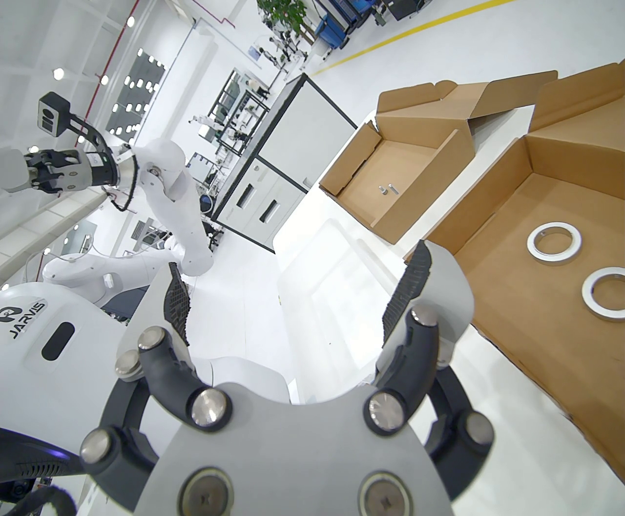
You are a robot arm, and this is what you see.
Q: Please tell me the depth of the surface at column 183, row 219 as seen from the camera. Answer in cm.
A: Close to 54.1 centimetres.
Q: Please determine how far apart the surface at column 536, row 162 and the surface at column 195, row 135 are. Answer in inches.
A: ~230.8 inches
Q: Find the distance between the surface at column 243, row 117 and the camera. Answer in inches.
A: It's about 179.5 inches away.
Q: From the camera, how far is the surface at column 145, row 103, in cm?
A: The depth is 468.8 centimetres.
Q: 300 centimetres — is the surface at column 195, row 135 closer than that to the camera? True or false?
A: False
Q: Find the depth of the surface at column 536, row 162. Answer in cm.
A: Its depth is about 27.7 centimetres.
